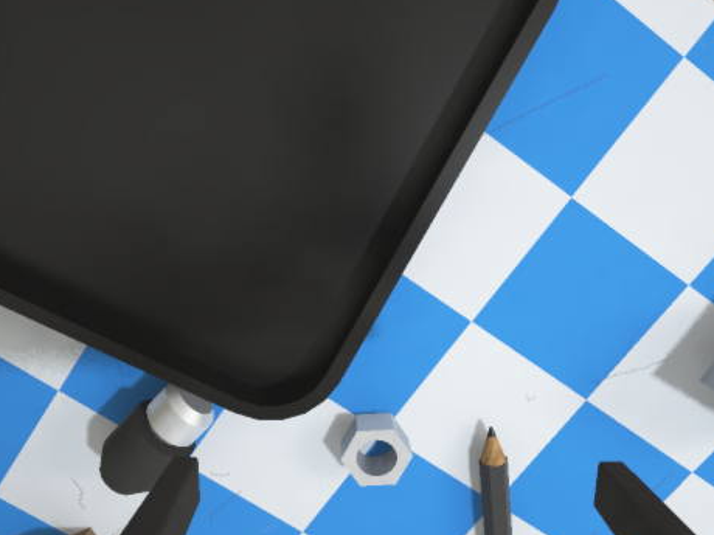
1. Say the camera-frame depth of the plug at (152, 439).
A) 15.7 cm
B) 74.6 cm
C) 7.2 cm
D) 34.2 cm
A
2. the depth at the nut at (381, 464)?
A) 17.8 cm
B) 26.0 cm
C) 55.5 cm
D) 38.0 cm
A
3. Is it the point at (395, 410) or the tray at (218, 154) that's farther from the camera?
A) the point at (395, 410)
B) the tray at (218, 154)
A
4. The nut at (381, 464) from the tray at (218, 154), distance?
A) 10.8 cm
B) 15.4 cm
A
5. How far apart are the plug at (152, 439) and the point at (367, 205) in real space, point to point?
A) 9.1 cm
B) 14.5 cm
A
